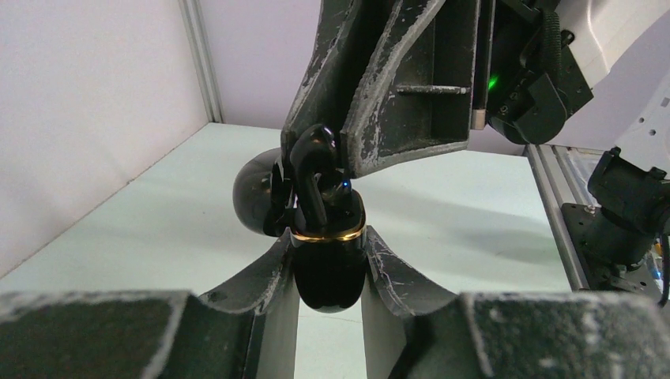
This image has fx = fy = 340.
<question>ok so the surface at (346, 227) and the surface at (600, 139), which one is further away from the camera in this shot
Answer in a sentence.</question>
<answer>It would be the surface at (600, 139).</answer>
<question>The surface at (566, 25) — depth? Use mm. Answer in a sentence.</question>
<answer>Its depth is about 224 mm.</answer>
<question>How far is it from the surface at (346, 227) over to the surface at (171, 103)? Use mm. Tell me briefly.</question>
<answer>Around 735 mm, point to point.</answer>
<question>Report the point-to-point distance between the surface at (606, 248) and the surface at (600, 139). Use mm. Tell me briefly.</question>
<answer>Around 345 mm.</answer>
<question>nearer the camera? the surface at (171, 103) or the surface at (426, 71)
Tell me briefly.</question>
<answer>The surface at (426, 71).</answer>
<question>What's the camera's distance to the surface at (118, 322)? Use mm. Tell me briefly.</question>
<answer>32 mm, roughly.</answer>
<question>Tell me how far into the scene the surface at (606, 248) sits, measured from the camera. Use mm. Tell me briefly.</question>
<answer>421 mm.</answer>
